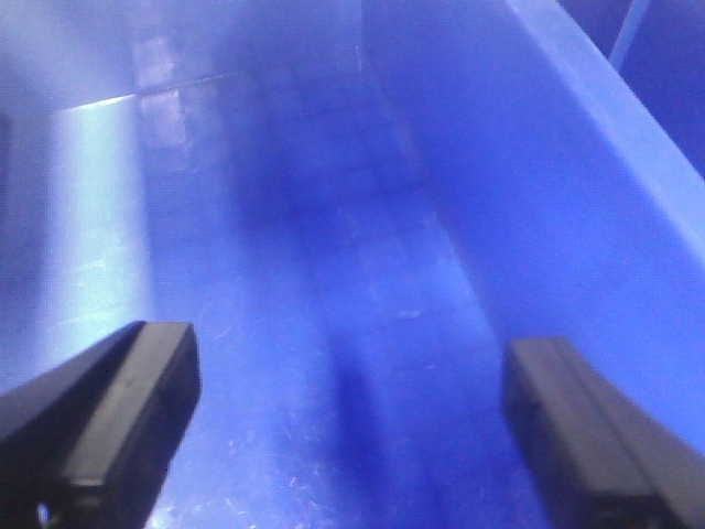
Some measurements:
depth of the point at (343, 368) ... 0.292 metres
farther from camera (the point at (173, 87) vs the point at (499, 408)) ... the point at (173, 87)
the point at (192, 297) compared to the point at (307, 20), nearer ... the point at (192, 297)
